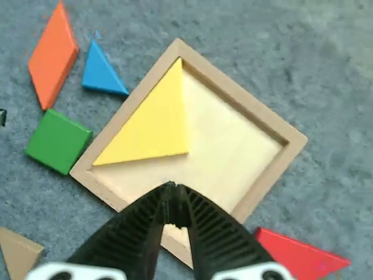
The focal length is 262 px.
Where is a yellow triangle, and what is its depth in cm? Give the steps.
Position in the image: (155, 125)
Edges: (136, 110), (188, 153)
Apparent size = √((188 − 136)² + (153 − 110)²) = 67 px
Real size ≈ 4.6 cm
Distance from the camera = focal length × real size ÷ apparent size = 262 × 4.6 ÷ 67 = 18.0 cm
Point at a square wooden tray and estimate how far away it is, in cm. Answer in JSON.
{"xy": [239, 96], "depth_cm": 18.4}
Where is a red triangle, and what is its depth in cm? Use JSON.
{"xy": [297, 257], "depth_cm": 18.2}
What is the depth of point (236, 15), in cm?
19.4
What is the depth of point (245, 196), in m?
0.188
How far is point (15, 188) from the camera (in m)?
0.190
